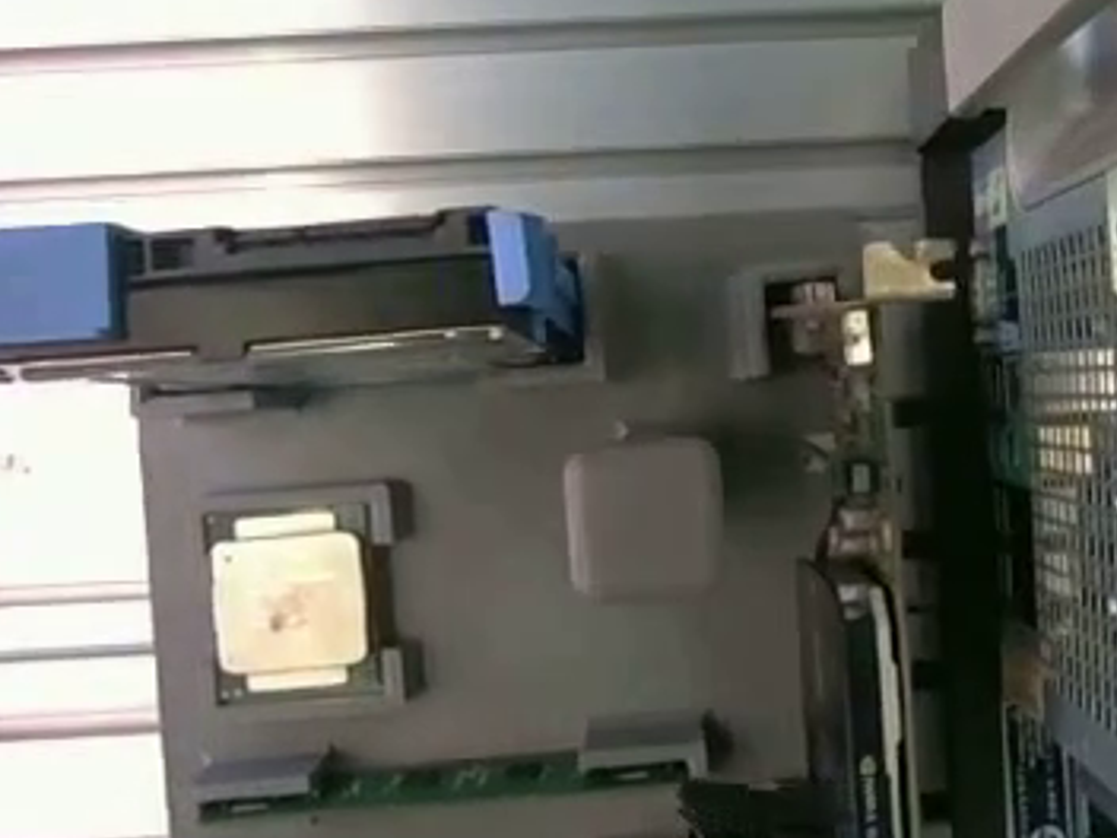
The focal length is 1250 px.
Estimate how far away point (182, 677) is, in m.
0.366
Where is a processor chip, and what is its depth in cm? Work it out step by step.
Location: (287, 572)
Opposite edges: (284, 519), (295, 687)
Size in pixels = √((295 − 284)² + (687 − 519)²) = 168 px
Physical size ≈ 4.8 cm
Depth = focal length × physical size / size in pixels = 1250 × 4.8 / 168 = 35.7 cm
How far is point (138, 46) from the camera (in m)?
0.378
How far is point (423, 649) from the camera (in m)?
0.366
